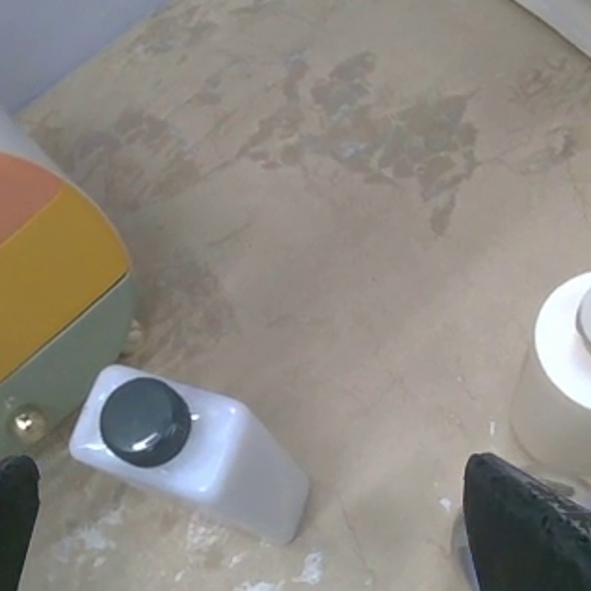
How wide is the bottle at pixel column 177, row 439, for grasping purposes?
Approximately 0.046 m.

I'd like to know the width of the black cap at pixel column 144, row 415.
Around 0.037 m across.

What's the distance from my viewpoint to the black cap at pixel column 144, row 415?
I'd estimate 0.290 m.

